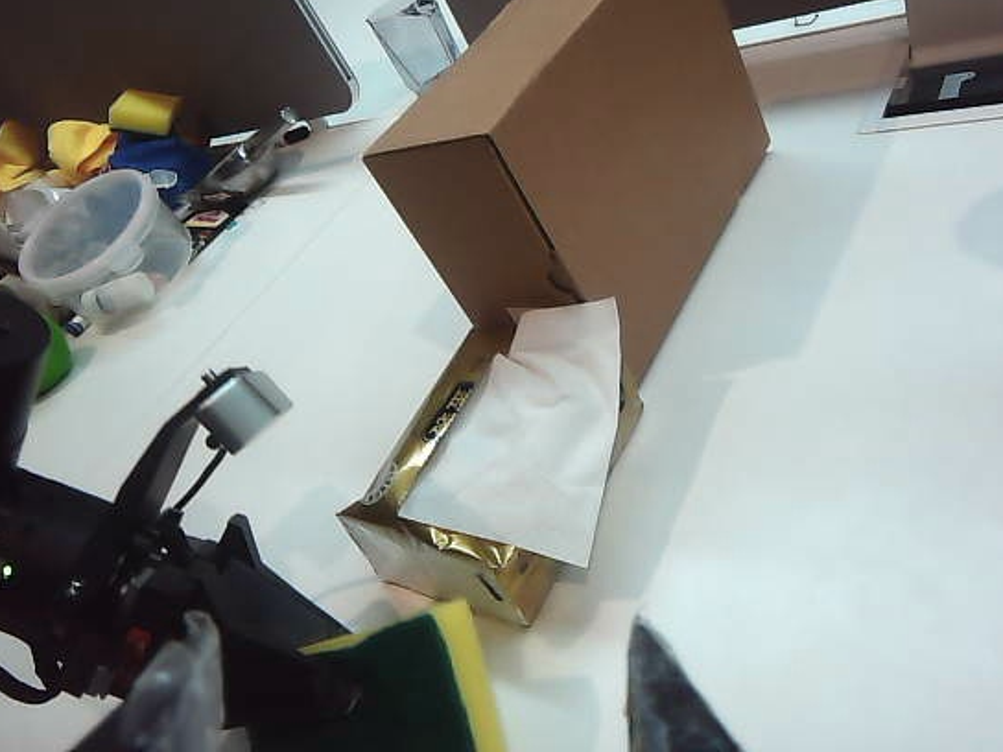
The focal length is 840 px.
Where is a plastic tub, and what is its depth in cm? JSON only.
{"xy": [100, 236], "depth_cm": 92.6}
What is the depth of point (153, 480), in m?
0.32
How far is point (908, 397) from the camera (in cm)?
38.3
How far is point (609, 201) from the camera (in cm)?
43.4
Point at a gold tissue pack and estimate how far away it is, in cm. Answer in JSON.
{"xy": [480, 513], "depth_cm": 37.0}
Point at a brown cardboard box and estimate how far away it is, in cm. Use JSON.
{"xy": [589, 144], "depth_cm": 41.9}
